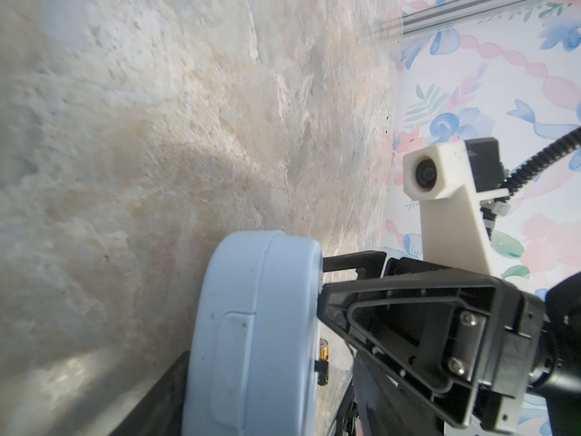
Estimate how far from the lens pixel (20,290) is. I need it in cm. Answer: 6.0 centimeters
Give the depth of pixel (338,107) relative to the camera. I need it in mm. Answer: 264 millimeters
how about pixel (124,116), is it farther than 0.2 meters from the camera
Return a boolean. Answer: false
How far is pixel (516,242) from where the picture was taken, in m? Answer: 0.593 meters
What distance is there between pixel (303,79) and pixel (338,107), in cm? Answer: 8.5 centimeters
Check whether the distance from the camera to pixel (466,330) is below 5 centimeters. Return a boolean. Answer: false
